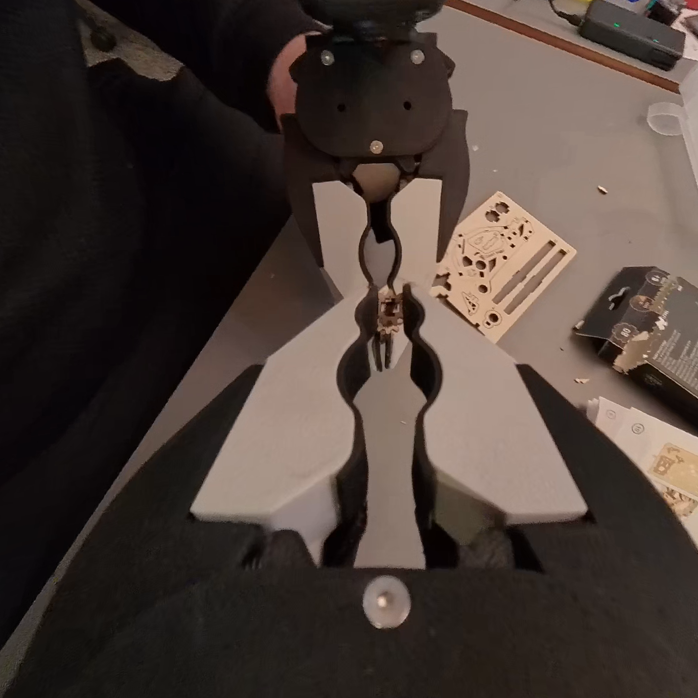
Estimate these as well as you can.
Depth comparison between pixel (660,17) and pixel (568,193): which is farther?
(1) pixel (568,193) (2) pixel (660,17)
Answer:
(2)
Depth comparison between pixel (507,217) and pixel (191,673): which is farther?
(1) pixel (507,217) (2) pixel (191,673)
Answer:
(1)
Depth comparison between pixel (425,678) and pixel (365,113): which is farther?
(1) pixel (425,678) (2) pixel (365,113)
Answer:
(2)
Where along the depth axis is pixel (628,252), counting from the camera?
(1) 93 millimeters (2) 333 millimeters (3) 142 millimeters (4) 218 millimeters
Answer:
(2)
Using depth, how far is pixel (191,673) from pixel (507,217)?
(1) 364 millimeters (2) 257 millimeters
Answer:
(1)
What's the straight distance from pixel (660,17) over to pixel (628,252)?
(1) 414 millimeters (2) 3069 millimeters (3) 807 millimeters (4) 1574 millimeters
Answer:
(1)
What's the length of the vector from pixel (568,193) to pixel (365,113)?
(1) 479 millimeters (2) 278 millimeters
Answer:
(2)
